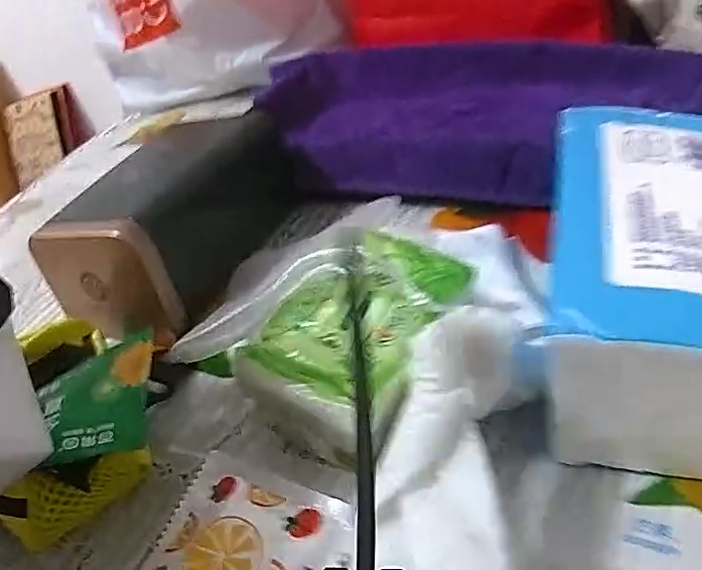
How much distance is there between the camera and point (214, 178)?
0.947 ft

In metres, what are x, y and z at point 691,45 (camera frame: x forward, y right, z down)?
(0.409, 0.257, -0.202)

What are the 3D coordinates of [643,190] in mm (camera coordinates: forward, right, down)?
(196, 99, -37)

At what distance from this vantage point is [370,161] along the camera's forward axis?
0.326 m

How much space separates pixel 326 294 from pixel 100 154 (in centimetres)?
44.6

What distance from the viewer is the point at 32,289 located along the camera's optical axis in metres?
0.365

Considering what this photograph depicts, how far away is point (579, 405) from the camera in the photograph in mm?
164

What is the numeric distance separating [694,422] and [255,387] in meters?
0.137

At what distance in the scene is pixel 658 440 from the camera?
16.2 cm

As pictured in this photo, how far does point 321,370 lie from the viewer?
0.188 metres

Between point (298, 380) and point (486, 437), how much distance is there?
0.212 feet

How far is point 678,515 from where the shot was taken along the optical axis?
0.512ft

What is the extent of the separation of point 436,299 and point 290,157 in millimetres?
173

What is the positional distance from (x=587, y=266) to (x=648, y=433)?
0.051m

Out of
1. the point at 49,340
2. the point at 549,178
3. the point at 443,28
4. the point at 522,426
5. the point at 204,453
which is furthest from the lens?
the point at 443,28

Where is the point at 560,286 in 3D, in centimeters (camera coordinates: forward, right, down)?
(16.7, 5.8, -0.1)

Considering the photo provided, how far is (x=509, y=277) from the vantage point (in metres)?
0.254

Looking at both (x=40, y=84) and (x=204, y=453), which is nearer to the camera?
(x=204, y=453)

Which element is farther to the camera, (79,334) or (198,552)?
(79,334)

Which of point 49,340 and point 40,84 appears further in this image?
point 40,84

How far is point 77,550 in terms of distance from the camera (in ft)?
0.626

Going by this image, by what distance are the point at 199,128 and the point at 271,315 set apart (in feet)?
0.541

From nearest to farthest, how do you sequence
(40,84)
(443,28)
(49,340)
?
1. (49,340)
2. (443,28)
3. (40,84)
